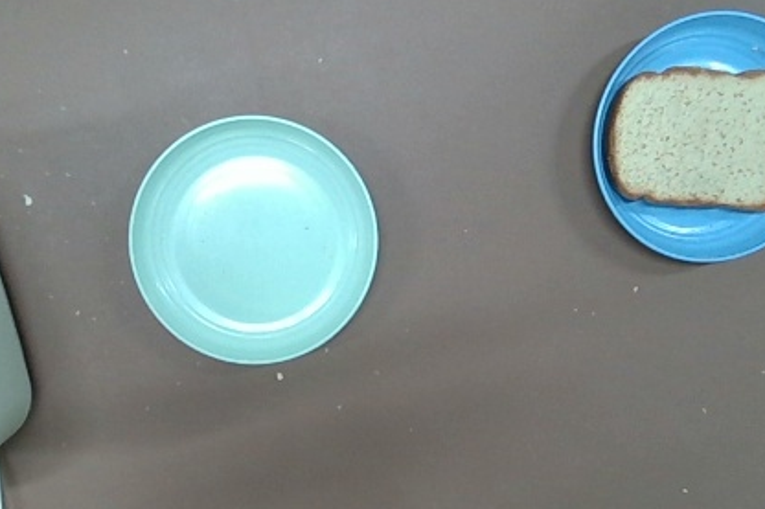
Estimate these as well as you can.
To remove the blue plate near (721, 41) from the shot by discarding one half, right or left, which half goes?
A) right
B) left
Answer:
A
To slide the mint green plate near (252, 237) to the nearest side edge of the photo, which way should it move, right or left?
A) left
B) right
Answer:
A
